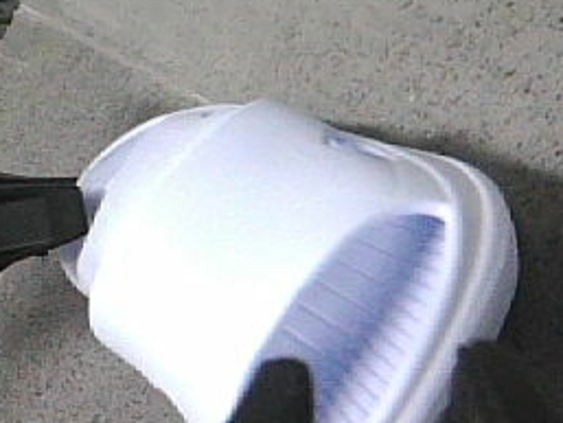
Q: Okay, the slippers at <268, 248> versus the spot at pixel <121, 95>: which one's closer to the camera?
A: Closer: the slippers at <268, 248>
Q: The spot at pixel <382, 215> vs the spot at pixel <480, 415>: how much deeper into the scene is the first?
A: Around 168 mm deeper.
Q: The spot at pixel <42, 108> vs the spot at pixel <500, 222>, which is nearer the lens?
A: The nearer one is the spot at pixel <500, 222>.
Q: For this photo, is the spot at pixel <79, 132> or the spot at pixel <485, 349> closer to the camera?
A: The spot at pixel <485, 349>, it seems.
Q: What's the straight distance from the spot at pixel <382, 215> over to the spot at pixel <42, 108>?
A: The distance is about 549 mm.
